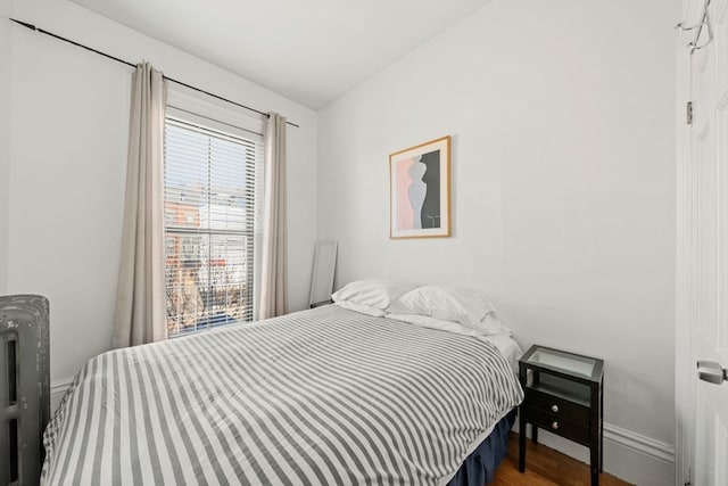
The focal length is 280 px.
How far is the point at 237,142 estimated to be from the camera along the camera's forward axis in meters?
2.85

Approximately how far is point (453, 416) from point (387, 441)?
0.38 meters

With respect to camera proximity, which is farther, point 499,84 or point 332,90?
point 332,90

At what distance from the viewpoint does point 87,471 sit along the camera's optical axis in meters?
0.67

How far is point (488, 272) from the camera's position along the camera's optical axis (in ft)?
6.52

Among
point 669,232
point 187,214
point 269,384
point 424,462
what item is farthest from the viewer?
point 187,214

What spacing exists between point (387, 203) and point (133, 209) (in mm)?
2069

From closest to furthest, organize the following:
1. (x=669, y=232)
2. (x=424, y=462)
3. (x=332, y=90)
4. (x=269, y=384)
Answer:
(x=424, y=462) → (x=269, y=384) → (x=669, y=232) → (x=332, y=90)

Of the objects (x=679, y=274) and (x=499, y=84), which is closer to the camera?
(x=679, y=274)

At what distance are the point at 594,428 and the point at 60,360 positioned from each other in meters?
3.23

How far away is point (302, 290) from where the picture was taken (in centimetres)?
333

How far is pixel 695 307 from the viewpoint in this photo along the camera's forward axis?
1.06m

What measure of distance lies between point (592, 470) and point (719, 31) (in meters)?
1.76

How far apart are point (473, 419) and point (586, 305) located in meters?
1.00

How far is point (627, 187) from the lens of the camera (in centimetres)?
149

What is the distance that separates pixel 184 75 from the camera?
2459 mm

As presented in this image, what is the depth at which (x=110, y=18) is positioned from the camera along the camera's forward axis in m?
2.09

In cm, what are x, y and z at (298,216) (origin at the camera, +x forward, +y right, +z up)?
(332, -79, 31)

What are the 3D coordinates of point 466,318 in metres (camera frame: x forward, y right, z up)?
(1.72, 0.64, -0.47)

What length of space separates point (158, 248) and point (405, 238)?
80.7 inches

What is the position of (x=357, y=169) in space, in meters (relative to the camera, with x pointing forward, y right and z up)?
(2.99, -0.07, 0.80)

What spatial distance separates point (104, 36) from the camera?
2066mm

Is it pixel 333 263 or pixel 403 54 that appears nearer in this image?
pixel 403 54
